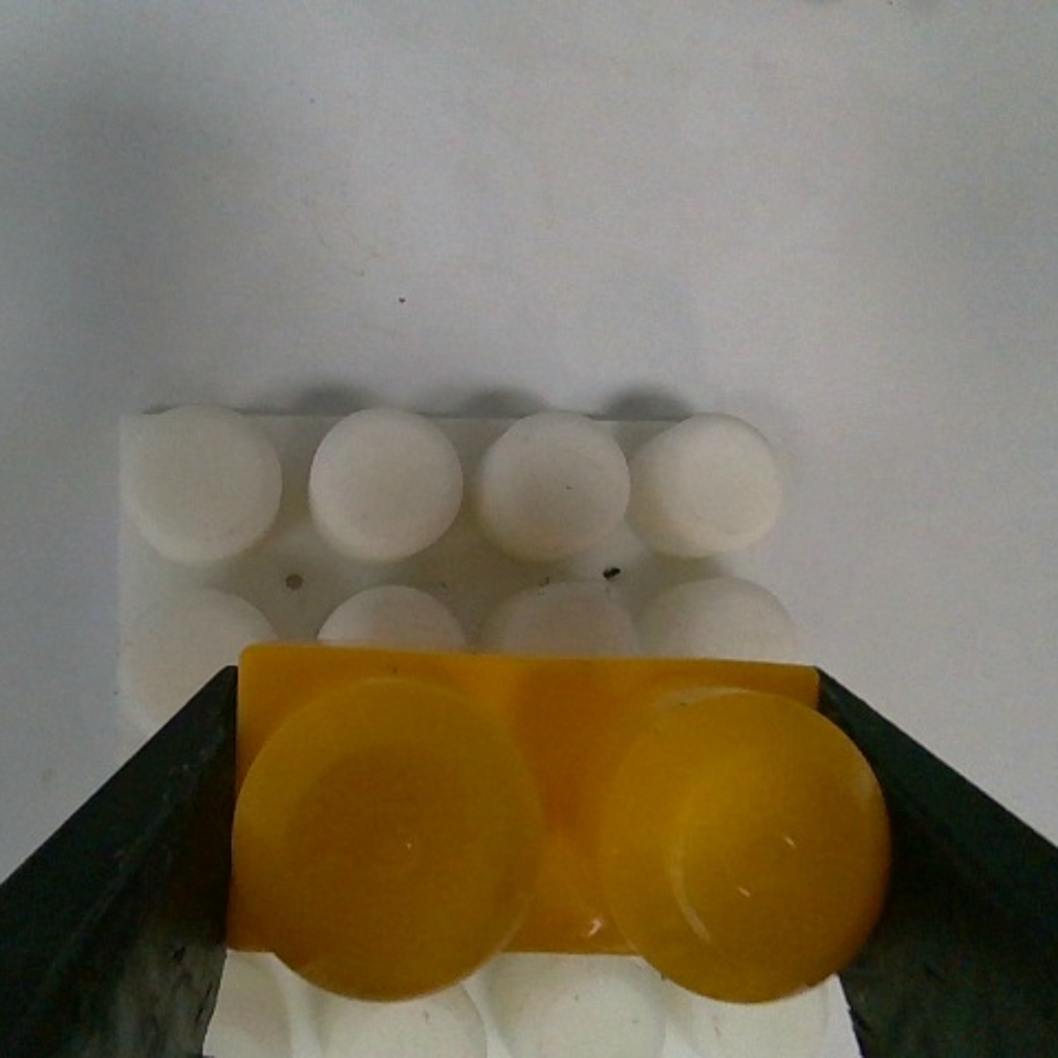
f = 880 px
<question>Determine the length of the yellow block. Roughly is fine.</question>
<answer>2 inches</answer>
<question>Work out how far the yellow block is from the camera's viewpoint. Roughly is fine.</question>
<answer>3 inches</answer>
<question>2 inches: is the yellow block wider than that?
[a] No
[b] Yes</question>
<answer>[a] No</answer>
